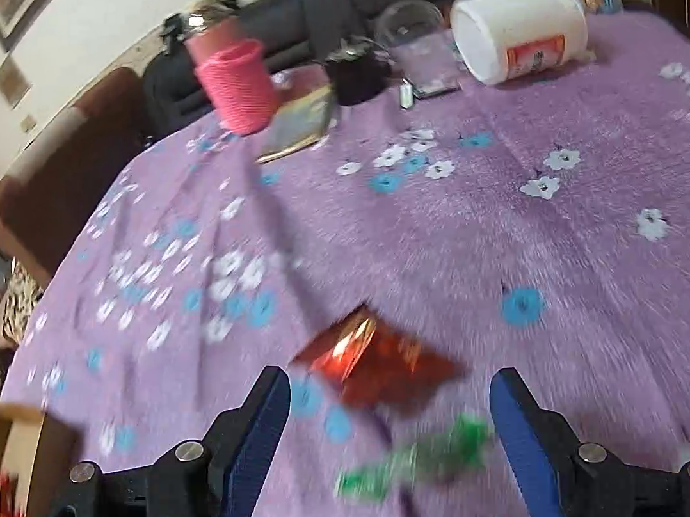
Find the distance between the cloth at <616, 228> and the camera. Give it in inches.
8 in
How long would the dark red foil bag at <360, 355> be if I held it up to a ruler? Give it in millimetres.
63 mm
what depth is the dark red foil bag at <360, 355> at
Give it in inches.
7 in
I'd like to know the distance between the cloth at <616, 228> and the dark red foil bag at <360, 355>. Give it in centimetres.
16 cm
